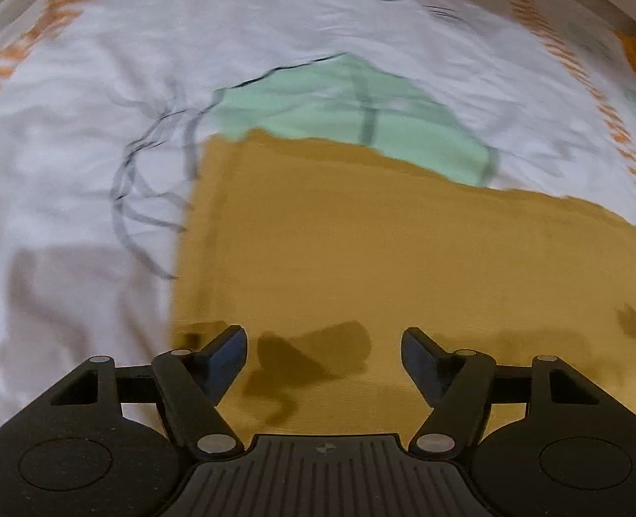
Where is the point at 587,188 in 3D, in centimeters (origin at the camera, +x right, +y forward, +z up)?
(26.6, 28.9, 6.7)

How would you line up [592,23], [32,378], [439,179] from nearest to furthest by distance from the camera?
[32,378]
[439,179]
[592,23]

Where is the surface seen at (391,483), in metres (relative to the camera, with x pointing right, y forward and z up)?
(0.012, 0.051, -0.037)

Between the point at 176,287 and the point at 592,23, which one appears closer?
the point at 176,287

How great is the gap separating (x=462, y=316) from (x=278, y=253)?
10.9cm

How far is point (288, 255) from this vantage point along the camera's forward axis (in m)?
0.20

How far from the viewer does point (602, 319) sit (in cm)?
20.6

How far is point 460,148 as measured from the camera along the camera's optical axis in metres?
0.26

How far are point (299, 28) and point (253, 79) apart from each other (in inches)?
4.97

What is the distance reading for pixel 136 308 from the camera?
0.17 meters

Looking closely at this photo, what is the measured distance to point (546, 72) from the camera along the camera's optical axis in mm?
412

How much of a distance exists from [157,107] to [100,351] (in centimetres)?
20.1

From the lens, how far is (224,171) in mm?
225

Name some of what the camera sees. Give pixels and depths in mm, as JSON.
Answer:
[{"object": "sheet", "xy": [55, 216], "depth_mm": 185}, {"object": "garment", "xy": [404, 276], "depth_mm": 206}]

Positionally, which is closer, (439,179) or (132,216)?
(132,216)

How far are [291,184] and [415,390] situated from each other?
5.60 inches

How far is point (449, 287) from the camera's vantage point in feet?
0.68

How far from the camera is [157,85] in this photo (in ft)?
0.91
